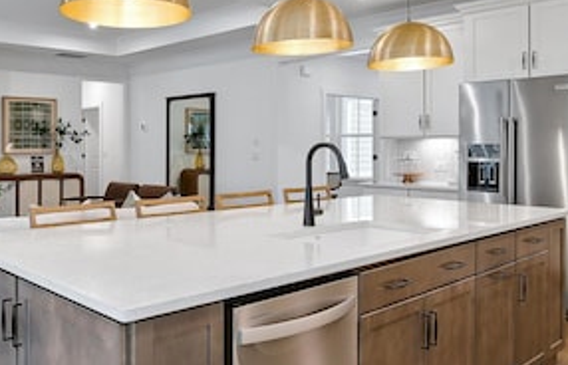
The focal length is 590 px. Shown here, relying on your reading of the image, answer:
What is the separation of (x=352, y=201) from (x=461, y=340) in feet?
4.93

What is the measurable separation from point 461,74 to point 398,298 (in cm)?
387

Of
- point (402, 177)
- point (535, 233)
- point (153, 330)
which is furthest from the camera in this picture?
point (402, 177)

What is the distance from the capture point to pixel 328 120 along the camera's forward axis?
767cm

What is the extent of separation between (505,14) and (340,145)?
309 cm

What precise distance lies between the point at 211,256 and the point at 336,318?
44 centimetres

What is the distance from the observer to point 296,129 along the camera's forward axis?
734cm

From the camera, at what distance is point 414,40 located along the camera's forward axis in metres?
3.39

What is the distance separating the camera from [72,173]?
868 centimetres

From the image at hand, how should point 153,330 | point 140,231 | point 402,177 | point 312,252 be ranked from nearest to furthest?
point 153,330 < point 312,252 < point 140,231 < point 402,177

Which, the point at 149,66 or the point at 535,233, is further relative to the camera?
the point at 149,66

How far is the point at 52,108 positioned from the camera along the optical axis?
8447 mm

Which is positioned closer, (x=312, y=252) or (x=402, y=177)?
(x=312, y=252)

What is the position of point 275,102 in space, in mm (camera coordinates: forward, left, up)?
(7363, 140, 1018)

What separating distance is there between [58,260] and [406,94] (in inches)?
193

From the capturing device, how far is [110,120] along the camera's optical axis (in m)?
10.3

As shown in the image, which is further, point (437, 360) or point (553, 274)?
point (553, 274)

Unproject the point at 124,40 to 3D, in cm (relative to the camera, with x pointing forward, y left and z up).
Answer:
(840, 240, 213)

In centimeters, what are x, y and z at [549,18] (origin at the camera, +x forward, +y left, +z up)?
(494, -203, 131)

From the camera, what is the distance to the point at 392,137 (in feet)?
21.1

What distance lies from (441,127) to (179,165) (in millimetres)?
4022

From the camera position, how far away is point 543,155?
4788mm

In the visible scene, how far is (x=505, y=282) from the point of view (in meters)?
2.98
